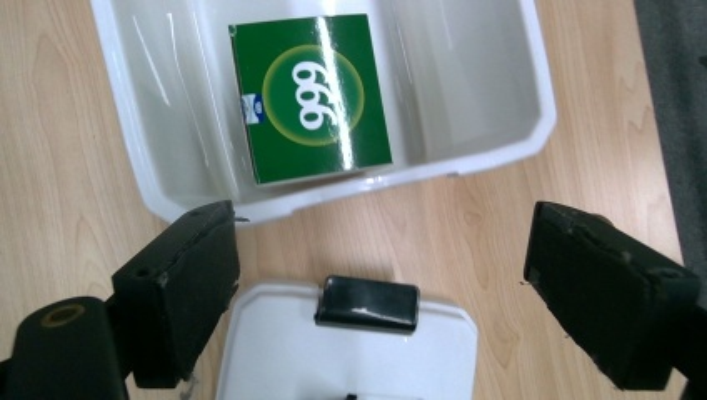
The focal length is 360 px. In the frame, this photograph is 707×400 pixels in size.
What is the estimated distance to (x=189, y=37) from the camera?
24.5 centimetres

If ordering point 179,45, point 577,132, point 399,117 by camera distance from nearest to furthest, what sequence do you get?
point 179,45 → point 399,117 → point 577,132

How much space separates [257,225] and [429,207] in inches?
5.19

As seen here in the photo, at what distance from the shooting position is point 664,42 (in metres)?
1.052

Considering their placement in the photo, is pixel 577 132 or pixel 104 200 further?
pixel 577 132

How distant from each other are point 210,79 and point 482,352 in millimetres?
293

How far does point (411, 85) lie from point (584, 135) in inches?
6.29

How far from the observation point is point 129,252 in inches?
9.90

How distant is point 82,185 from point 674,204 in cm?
138.0

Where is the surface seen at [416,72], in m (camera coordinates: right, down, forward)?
(0.048, -0.097, 0.275)

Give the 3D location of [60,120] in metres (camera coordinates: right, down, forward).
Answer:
(-0.200, -0.054, 0.247)

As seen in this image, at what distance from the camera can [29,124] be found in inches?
9.60

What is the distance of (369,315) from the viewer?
0.237 metres

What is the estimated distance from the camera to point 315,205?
0.272 m

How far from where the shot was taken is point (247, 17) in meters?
0.262

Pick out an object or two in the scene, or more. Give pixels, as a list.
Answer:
- green box [309, 95]
- bin [501, 150]

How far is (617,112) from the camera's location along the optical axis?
314 millimetres
